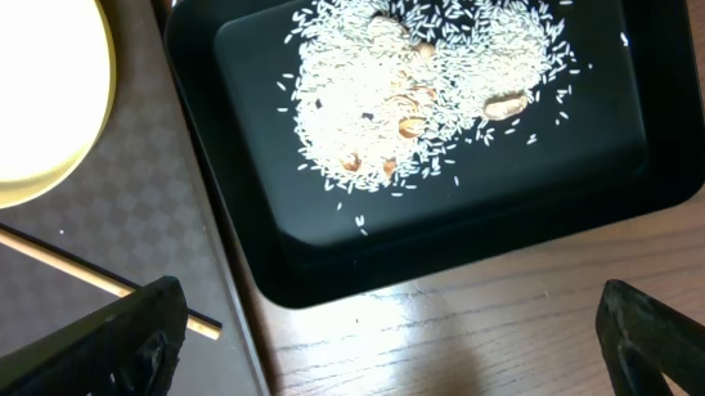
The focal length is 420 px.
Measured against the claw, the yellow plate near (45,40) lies left.
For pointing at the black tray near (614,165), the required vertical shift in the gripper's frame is down.
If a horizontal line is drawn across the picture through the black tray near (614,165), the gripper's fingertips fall below it.
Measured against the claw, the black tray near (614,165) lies right.
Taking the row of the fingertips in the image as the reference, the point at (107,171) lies above it.
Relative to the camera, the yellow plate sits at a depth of 25 cm.
